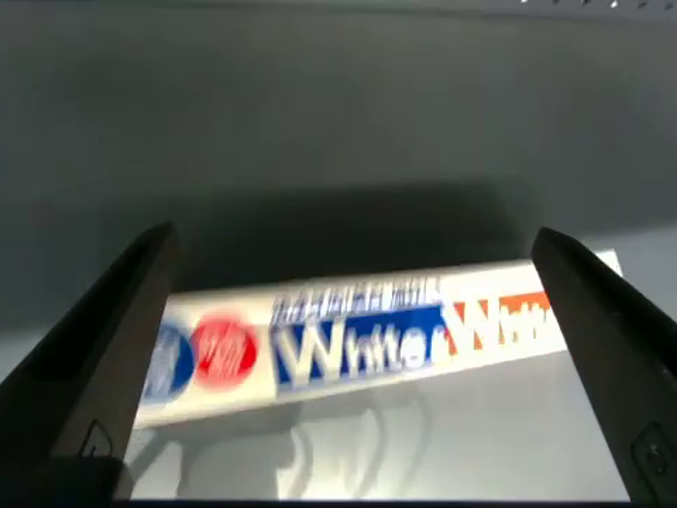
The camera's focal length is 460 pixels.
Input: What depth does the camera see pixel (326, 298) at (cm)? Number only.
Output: 17.4
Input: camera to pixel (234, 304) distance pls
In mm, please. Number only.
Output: 165
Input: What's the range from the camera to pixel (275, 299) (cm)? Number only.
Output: 16.9
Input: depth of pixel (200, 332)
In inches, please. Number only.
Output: 6.4
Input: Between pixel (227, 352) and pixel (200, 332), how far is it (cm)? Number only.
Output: 1.2
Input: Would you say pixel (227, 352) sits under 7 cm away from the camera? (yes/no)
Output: No
